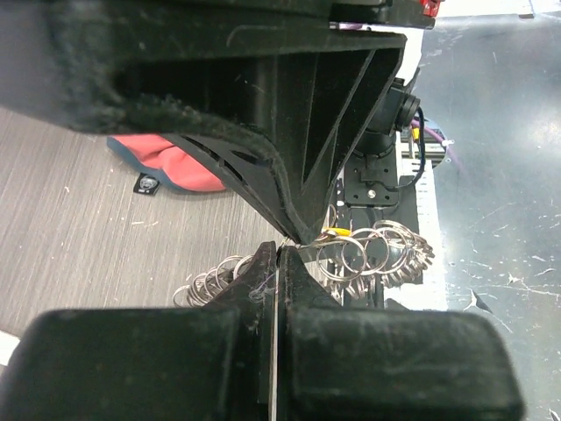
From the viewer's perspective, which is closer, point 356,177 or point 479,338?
point 479,338

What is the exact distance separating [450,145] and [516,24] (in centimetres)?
26.3

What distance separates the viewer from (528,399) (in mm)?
347

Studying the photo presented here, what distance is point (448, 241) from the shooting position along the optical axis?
419mm

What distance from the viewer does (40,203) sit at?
0.509 m

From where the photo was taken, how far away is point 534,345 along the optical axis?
0.365 metres

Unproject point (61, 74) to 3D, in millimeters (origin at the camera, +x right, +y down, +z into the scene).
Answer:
(-21, -13, 33)

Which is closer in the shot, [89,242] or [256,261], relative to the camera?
[256,261]

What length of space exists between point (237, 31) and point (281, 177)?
0.045 metres

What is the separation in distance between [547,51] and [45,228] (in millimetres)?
795

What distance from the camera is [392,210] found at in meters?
0.443

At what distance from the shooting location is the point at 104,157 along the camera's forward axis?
0.529 meters

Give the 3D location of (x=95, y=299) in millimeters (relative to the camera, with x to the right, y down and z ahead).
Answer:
(-239, 113, 441)

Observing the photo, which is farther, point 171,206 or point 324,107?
point 171,206

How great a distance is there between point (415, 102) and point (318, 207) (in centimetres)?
28.9

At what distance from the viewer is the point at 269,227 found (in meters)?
0.454

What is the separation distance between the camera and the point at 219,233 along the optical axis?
45.8 centimetres
